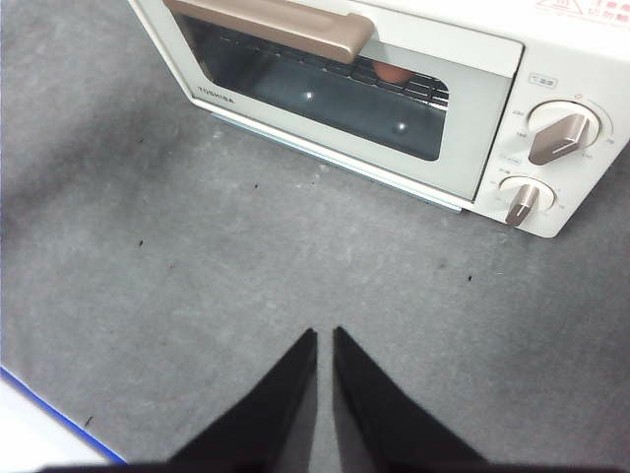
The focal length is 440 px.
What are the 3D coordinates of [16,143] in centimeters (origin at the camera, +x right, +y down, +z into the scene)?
(-34.9, -10.4, 50.6)

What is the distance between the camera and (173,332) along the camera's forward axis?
0.387 metres

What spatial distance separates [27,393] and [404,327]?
0.326 metres

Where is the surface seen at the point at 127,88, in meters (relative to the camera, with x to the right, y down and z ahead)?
(-0.227, -0.171, 0.520)

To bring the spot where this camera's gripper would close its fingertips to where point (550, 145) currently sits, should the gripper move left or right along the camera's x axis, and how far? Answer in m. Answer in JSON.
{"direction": "right", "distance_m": 0.119}

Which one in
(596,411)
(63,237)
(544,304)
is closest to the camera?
(596,411)

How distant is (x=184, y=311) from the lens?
0.393 metres

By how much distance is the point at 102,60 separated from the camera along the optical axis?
545 millimetres

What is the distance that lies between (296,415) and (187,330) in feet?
1.070

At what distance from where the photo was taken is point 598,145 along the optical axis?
0.241 metres

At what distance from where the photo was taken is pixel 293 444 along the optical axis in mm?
82

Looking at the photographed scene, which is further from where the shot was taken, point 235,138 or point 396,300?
point 235,138

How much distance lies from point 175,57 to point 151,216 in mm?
151

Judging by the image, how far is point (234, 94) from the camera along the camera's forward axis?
416mm

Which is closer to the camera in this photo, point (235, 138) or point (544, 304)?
point (544, 304)

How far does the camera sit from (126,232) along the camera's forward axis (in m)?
0.436

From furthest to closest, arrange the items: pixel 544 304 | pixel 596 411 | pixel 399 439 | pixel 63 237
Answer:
pixel 63 237 > pixel 544 304 > pixel 596 411 > pixel 399 439

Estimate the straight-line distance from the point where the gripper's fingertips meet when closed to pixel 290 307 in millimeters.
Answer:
261

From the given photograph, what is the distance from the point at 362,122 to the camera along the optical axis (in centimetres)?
42.5

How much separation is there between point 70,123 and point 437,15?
44.7cm

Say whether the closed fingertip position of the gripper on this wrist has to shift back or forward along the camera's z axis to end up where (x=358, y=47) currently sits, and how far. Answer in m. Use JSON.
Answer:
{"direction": "forward", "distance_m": 0.120}

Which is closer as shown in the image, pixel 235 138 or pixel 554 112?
pixel 554 112

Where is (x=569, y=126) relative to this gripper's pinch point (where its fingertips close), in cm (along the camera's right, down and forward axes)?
(12.5, -8.5, 10.5)

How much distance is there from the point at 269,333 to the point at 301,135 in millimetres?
183

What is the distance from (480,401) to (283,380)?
0.285 metres

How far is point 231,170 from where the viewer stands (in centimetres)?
44.9

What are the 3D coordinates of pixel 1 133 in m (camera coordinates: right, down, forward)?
(-0.373, -0.118, 0.516)
